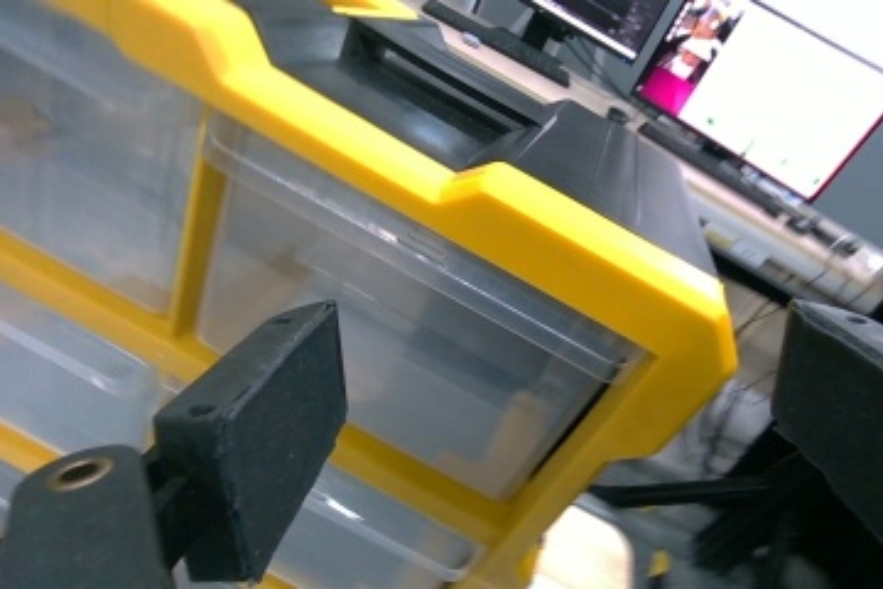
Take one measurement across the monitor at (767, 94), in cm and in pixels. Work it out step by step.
True size ≈ 59.0 cm
Edges: (666, 38), (857, 144)
Apparent size = √((857 − 666)² + (144 − 38)²) = 218 px
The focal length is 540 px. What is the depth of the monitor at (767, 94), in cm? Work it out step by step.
Distance = focal length × true size / apparent size = 540 × 59.0 / 218 = 146.1 cm
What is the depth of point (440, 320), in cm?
14.5
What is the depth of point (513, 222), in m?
0.113
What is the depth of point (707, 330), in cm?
11.5
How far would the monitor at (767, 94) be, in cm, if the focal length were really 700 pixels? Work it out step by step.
Distance = focal length × true size / apparent size = 700 × 59.0 / 218 = 189.4 cm
